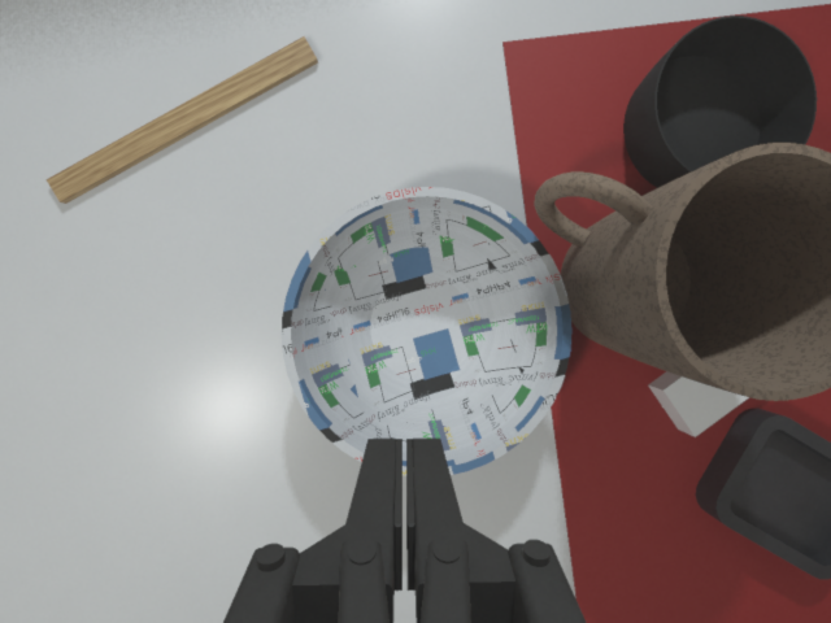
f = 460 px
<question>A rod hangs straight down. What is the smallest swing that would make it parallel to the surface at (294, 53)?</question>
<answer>90 deg.</answer>
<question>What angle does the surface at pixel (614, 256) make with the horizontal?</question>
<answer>88 deg.</answer>
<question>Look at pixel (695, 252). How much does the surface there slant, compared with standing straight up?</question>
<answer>5 deg.</answer>
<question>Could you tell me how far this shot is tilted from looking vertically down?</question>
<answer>4 deg.</answer>
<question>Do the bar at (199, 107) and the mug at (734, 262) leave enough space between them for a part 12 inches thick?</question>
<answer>No.</answer>
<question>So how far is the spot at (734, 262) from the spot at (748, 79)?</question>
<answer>5 inches.</answer>
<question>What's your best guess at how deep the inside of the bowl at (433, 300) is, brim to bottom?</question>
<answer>2 inches.</answer>
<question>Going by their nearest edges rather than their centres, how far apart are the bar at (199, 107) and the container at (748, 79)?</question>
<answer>7 inches.</answer>
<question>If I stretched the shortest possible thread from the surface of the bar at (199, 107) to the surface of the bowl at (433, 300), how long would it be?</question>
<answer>4 inches.</answer>
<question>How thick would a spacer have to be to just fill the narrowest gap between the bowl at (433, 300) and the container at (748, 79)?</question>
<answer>3 inches.</answer>
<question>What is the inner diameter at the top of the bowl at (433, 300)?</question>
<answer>5 inches.</answer>
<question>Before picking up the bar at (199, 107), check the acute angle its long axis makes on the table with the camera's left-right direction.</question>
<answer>30 deg.</answer>
